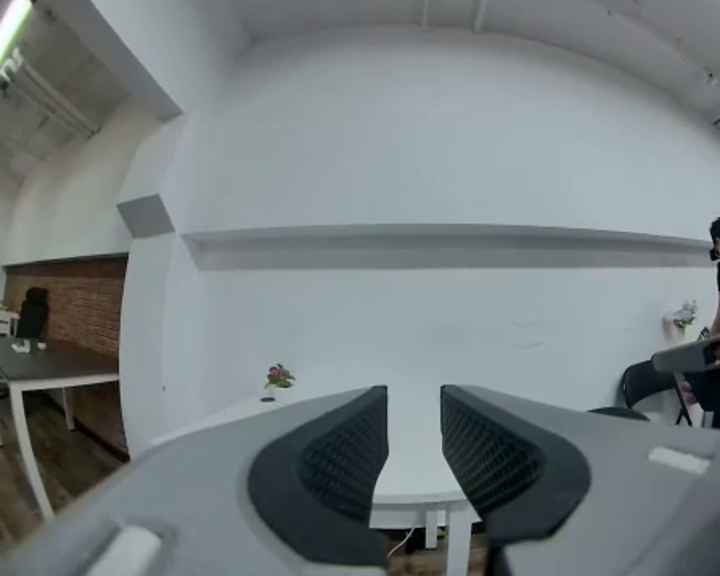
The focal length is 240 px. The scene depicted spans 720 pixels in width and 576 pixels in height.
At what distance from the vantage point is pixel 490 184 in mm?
921

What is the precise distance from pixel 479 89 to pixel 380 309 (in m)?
1.362

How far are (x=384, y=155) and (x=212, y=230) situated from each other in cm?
89.9

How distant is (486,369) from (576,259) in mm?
764

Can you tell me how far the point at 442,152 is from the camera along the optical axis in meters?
0.984

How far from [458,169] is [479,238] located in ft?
1.146

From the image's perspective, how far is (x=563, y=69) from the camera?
3.096ft

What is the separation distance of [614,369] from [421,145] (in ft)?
5.118

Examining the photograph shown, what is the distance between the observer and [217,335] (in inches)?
48.17

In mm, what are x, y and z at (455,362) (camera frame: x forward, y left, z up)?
(998, -413, -341)

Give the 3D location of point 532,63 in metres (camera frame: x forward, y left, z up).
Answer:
(0.988, -1.104, 1.566)

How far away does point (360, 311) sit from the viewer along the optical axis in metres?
1.109

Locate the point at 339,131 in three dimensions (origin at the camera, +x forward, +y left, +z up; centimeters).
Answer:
(109.5, 12.9, 77.9)

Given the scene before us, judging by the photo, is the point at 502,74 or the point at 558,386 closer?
the point at 558,386

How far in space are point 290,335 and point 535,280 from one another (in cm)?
121.5

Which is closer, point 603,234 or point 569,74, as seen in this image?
point 603,234

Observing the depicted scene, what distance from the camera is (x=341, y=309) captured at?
3.693 feet

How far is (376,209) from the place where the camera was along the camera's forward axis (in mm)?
992

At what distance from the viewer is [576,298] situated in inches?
36.22

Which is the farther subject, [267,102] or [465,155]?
[267,102]

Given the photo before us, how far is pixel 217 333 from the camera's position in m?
1.225
